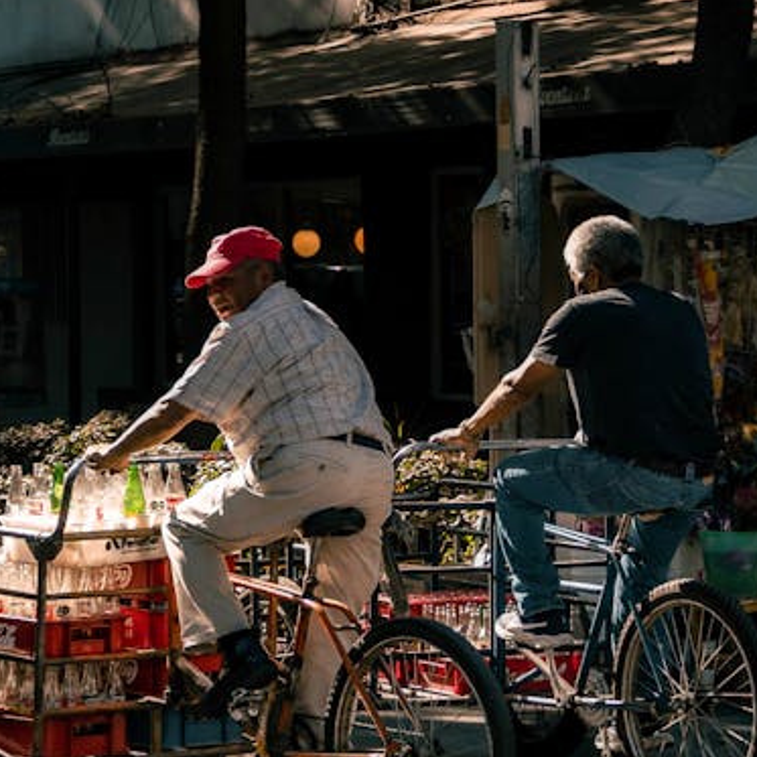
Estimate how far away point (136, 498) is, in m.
8.387
